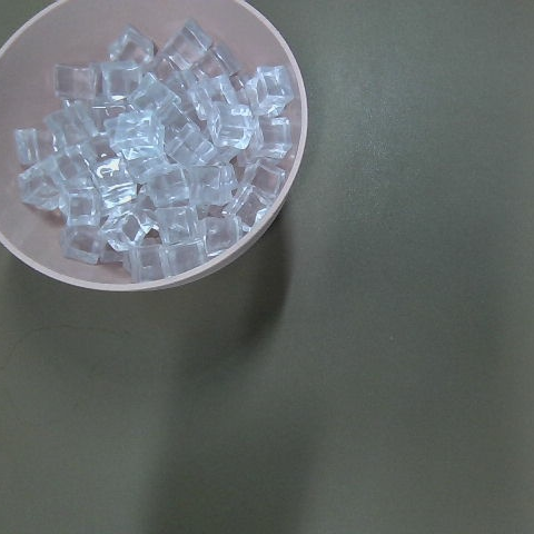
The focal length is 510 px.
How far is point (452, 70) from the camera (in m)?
0.404
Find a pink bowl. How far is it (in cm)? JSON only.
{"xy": [72, 32], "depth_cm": 33.5}
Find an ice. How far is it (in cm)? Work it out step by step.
Location: (75, 80)
Edge pixels: (55, 82), (96, 82)
Size in pixels = 96 - 55 = 41 px
Real size ≈ 2.6 cm
Distance from the camera = focal length * real size / size in pixels = 510 * 2.6 / 41 = 32.3 cm
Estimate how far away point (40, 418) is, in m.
0.354
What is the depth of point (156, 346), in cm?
36.2
